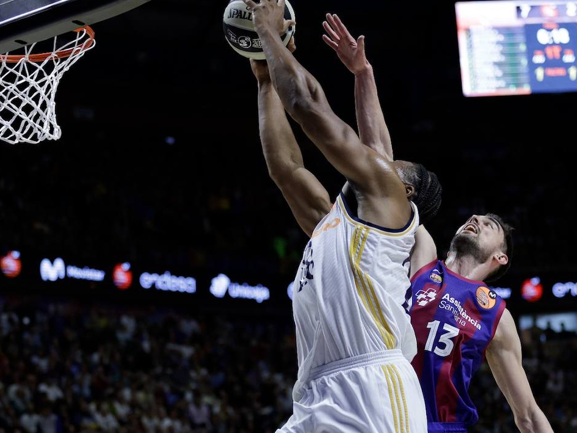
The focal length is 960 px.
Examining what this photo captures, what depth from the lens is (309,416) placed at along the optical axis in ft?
10.7

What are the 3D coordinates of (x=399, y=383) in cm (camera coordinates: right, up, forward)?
(38, -57, 328)

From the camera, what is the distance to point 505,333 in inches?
177

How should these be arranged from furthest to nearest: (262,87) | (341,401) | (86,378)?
1. (86,378)
2. (262,87)
3. (341,401)

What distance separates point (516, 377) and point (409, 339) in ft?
3.79

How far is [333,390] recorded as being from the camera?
10.7 ft

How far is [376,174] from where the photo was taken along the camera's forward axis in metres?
3.36

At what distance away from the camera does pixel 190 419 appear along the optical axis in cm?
1460

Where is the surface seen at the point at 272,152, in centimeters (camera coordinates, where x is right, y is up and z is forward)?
(-7, 26, 386)

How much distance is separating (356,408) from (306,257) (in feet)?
1.98

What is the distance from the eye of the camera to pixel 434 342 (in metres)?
4.27

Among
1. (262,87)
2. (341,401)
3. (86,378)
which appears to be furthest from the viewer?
(86,378)

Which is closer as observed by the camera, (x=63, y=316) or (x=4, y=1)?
(x=4, y=1)

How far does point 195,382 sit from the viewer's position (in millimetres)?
15761

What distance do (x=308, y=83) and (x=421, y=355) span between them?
1.47 m

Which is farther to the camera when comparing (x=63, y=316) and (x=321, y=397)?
(x=63, y=316)

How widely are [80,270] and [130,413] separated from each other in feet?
12.1

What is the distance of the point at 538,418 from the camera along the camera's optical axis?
4.42 metres

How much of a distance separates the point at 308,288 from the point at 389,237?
343 millimetres

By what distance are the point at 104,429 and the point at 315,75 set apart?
900 centimetres

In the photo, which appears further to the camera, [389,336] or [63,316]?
[63,316]

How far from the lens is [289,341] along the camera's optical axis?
18.5m

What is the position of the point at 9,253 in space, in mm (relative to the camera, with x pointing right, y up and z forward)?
(-4425, -580, 15313)
